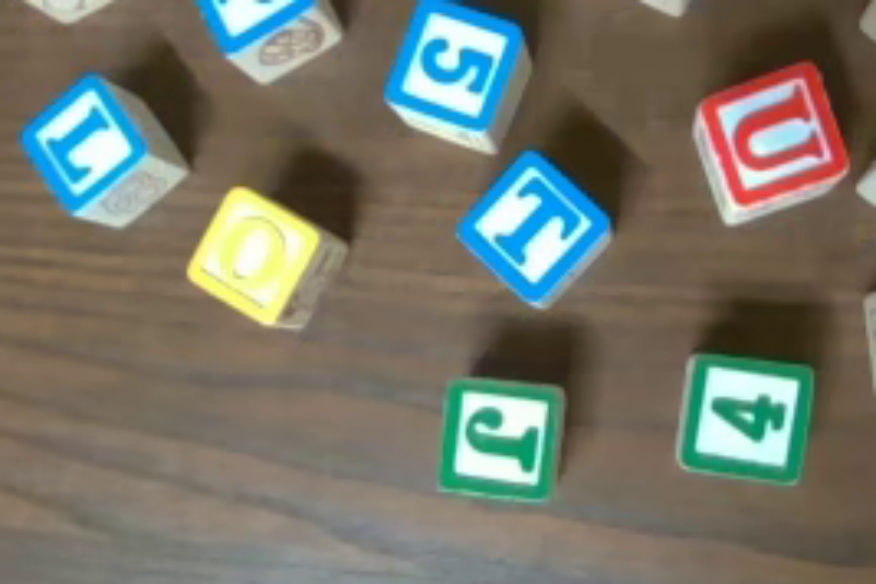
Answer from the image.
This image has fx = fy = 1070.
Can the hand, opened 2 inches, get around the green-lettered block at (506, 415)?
Yes.
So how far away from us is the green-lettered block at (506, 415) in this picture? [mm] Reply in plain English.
The green-lettered block at (506, 415) sits 283 millimeters from the camera.
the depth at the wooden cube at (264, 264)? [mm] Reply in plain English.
The camera is separated from the wooden cube at (264, 264) by 294 millimeters.
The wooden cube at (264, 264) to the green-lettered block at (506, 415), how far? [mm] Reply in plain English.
The vector from the wooden cube at (264, 264) to the green-lettered block at (506, 415) has a length of 79 millimeters.
